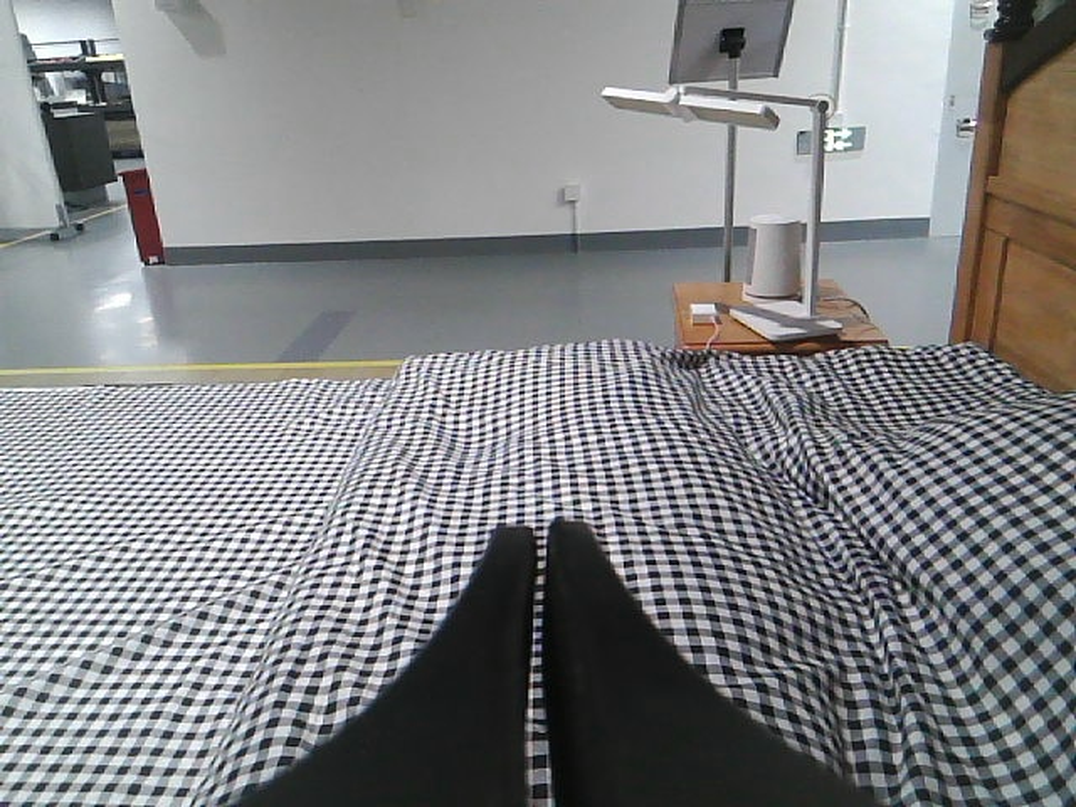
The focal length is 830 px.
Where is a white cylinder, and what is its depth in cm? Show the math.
Position in the image: (774, 256)
Edges: (773, 298), (776, 216)
Size in pixels = √((776 - 773)² + (298 - 216)²) = 82 px
True size ≈ 18.5 cm
Distance from the camera = focal length · true size / size in pixels = 830 · 18.5 / 82 = 187.3 cm
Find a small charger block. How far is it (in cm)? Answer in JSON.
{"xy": [705, 310], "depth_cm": 180.6}
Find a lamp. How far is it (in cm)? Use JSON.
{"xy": [698, 105], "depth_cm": 140.6}
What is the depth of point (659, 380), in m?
1.26
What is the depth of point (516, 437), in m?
1.13
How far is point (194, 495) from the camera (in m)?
1.17
